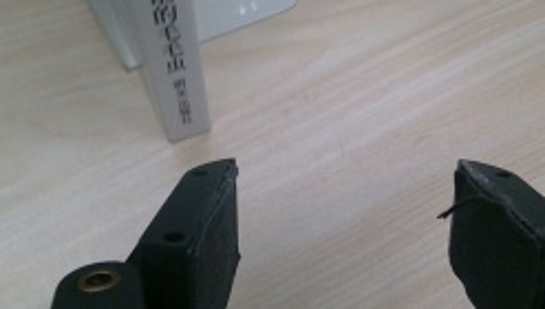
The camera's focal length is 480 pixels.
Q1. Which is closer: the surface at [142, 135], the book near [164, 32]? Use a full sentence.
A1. Measured from the camera, the closer of the surface at [142, 135] and the book near [164, 32] is the book near [164, 32].

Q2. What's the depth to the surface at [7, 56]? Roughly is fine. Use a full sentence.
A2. The surface at [7, 56] lies at roughly 20 centimetres from the camera.

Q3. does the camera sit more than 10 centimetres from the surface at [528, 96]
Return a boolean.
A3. true

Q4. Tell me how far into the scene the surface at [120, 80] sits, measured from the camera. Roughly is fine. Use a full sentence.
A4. The estimated depth of the surface at [120, 80] from the camera is 19 centimetres.

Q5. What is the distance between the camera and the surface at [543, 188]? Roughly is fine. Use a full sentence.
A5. By my estimate, the surface at [543, 188] is 17 centimetres from the camera.

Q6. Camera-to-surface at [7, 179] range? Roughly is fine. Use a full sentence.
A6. In this image, the depth of the surface at [7, 179] is roughly 17 centimetres.

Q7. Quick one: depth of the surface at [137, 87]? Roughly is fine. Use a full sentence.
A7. From where the picture was taken, the surface at [137, 87] is about 19 centimetres away.

